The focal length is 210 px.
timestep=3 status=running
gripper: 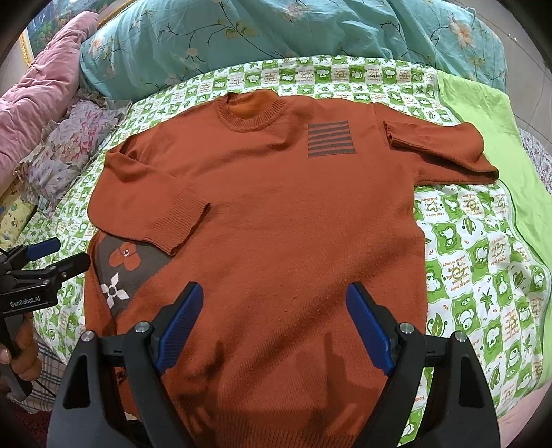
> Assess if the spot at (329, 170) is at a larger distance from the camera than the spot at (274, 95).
No
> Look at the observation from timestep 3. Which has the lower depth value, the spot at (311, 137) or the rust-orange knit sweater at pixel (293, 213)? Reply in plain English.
The rust-orange knit sweater at pixel (293, 213) is nearer the lens.
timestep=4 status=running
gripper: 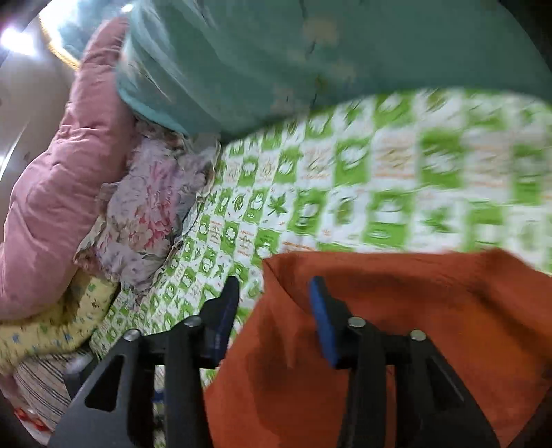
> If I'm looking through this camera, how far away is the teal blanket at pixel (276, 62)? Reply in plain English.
The teal blanket at pixel (276, 62) sits about 161 mm away.
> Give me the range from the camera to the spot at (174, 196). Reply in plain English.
Close to 386 mm.
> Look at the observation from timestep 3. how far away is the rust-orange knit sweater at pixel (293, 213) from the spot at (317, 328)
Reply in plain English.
130 mm
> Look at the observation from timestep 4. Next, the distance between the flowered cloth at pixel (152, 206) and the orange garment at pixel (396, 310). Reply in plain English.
Roughly 436 mm in a straight line.
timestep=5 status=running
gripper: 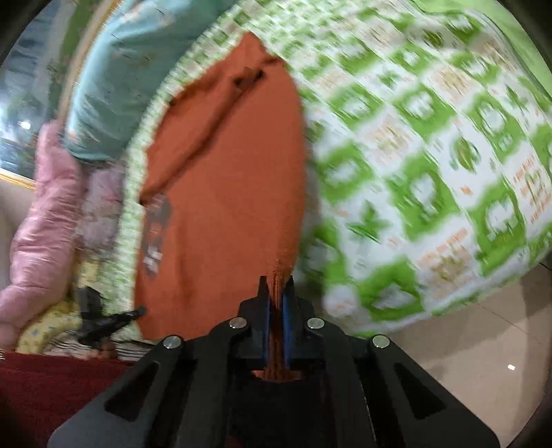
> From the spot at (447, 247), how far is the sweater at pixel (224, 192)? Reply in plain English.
About 231 mm apart.
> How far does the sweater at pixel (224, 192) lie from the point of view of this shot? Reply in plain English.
Estimated at 250 mm.
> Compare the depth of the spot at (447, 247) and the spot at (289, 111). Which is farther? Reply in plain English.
The spot at (289, 111) is the farther one.
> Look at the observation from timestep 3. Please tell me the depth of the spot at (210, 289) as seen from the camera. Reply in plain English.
Close to 211 mm.
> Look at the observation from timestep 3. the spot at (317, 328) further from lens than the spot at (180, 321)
Yes
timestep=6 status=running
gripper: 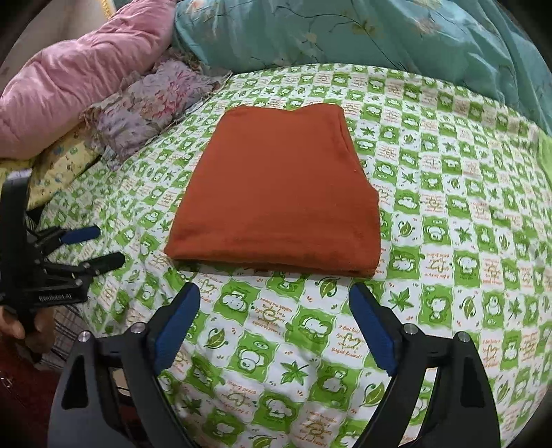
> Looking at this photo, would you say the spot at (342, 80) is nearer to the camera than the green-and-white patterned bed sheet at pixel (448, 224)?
No
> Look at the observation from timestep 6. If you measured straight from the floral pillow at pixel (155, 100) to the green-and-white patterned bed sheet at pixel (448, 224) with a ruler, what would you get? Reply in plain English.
Looks like 685 mm.
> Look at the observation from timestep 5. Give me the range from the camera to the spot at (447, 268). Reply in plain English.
Somewhere near 79 mm.
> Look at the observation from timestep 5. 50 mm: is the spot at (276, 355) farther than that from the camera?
Yes
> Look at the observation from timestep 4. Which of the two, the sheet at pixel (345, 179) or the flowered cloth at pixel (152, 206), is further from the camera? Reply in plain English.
That's the flowered cloth.
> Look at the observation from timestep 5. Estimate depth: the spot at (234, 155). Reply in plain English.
The spot at (234, 155) sits about 249 mm away.
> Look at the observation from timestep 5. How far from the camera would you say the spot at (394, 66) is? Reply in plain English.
Close to 115 mm.
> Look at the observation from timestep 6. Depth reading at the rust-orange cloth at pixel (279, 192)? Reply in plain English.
Looks like 228 mm.
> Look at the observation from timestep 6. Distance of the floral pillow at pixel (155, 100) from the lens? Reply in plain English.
The floral pillow at pixel (155, 100) sits about 438 mm away.
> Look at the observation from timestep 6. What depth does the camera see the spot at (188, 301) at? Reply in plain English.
It's about 99 mm away.
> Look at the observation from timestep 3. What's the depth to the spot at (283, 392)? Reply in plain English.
I'd estimate 139 mm.
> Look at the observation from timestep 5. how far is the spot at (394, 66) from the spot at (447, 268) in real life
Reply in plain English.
The distance is about 159 mm.
